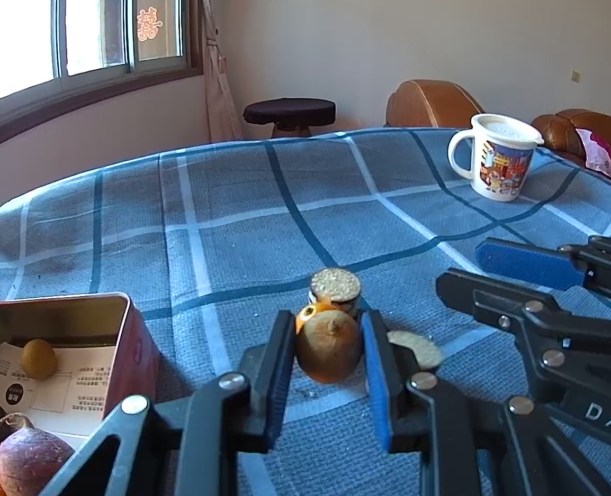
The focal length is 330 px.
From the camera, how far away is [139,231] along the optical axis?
285 millimetres

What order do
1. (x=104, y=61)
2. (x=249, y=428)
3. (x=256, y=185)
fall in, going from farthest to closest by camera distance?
1. (x=104, y=61)
2. (x=256, y=185)
3. (x=249, y=428)

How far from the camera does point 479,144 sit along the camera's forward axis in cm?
34.9

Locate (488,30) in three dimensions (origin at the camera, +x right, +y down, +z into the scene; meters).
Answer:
(1.315, -1.600, 1.690)

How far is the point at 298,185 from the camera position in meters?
0.352

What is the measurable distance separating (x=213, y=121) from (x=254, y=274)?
2.210 m

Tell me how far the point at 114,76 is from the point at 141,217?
1489 mm

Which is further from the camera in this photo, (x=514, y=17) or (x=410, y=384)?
(x=514, y=17)

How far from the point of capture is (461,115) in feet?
3.664

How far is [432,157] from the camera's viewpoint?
1.333ft

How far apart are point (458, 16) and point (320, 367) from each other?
2.564m

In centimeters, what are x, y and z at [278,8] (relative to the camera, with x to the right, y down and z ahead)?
(-23.0, -174.6, 189.5)

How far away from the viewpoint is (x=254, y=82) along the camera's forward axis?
7.316 ft

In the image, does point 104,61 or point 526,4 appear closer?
point 104,61

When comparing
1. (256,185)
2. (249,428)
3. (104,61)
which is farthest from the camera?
(104,61)

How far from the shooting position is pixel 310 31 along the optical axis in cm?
196.9

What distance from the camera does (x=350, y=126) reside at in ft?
7.635

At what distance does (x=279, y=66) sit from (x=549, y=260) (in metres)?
2.460

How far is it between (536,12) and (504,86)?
2.413ft

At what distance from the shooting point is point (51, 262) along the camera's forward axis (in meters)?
0.251

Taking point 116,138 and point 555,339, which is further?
point 116,138

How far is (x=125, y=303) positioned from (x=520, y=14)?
2.813 metres

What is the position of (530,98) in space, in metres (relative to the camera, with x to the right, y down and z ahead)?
(1.764, -1.181, 1.898)
